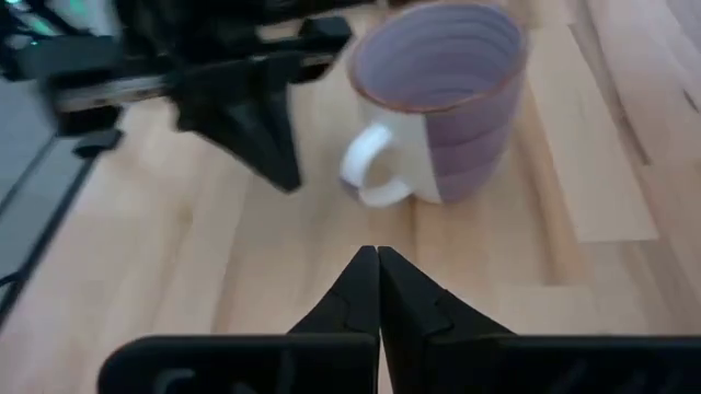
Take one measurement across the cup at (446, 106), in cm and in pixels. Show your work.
Physical size ≈ 7.7 cm
Edge pixels: (360, 100), (515, 112)
Size in the image = sqrt((515 - 360)^2 + (112 - 100)^2) = 155 px
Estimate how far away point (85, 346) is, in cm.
25.8
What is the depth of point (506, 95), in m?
0.163
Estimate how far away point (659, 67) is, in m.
0.257
